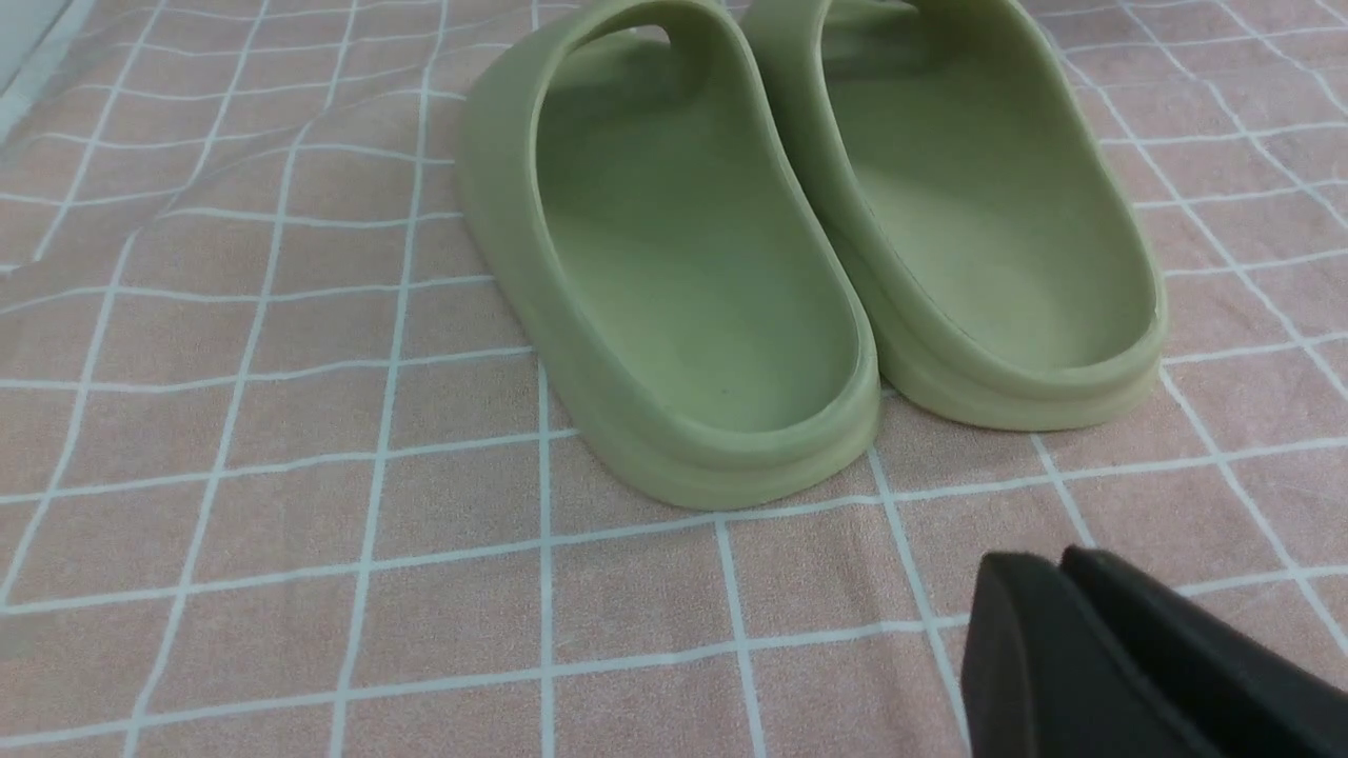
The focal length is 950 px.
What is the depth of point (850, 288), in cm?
28.1
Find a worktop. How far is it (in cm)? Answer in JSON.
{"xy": [262, 526], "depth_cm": 26.5}
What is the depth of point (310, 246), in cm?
35.2
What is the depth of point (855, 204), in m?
0.30
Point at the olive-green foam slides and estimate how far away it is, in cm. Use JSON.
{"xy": [811, 231], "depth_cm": 29.5}
